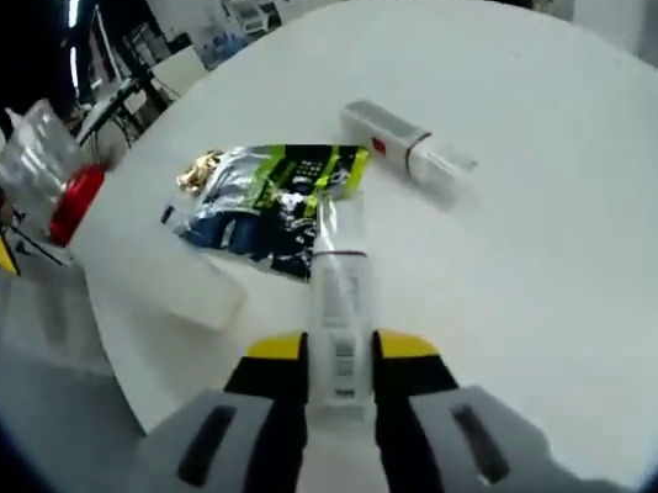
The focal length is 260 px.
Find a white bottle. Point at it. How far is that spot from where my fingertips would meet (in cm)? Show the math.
Where the fingertips would meet: at (365, 321), depth ≈ 12.8 cm
White bottle: at (438, 168), depth ≈ 15.3 cm
Ahead = object depth - fingertip depth = 15.3 - 12.8 = 2.5 cm
Right of the fingertips ≈ 4.7 cm
Down from the fingertips ≈ -8.5 cm
Straight-line distance = sqrt(ahead^2 + right^2 + down^2) = sqrt(2.5^2 + 4.7^2 + (-8.5)^2) = 10.0 cm
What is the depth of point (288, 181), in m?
0.207
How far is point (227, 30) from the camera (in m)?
2.684
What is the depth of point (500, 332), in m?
0.110
